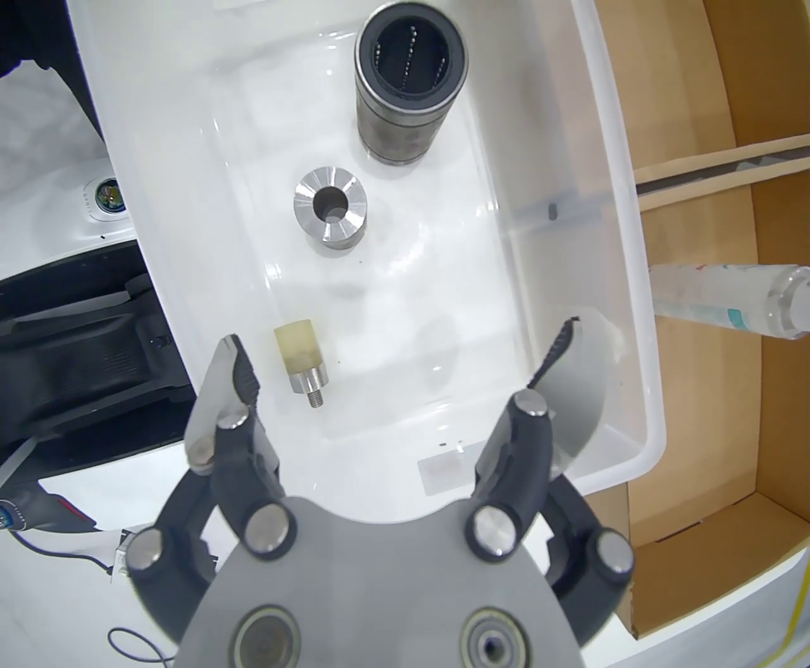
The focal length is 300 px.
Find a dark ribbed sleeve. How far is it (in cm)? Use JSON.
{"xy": [409, 81], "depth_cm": 16.4}
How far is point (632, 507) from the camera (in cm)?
25.9
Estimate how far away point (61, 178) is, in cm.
39.6
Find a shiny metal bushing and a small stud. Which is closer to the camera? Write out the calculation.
Shiny metal bushing: pixel (329, 205), depth ≈ 16.9 cm
Small stud: pixel (299, 358), depth ≈ 20.9 cm
Comparison: 16.9 < 20.9
Answer: shiny metal bushing
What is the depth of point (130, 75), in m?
0.127
